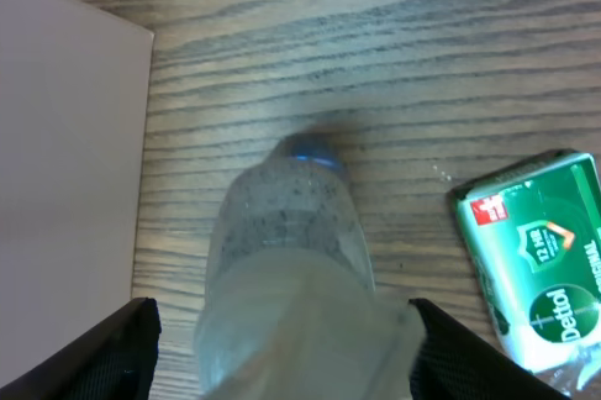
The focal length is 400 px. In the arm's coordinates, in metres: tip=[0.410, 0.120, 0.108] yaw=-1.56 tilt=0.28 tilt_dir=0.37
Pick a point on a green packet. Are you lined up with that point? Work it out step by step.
Green packet: at (531, 212)
Spot straight below the gripper: (298, 208)
Gap right in the picture ~ 0.099 m
Gap up in the picture ~ 0.008 m
Picture right, in the arm's axes = (cos(yaw), sin(yaw)) = (cos(-1.56), sin(-1.56)) = (0.011, -1.000)
Picture up, in the arm's axes = (-sin(yaw), cos(yaw)) = (1.000, 0.011)
Move = gap right * picture right + gap up * picture up = 0.099 * (0.011, -1.000) + 0.008 * (1.000, 0.011) = (0.009, -0.099) m
Target = tip + move = (0.410, 0.120) + (0.009, -0.099) = (0.419, 0.021) m
Distance to move = sqrt(0.009**2 + (-0.099)**2) = 0.099 m
Lined up (within 0.02 m)? 0.099 >= 0.02, so no
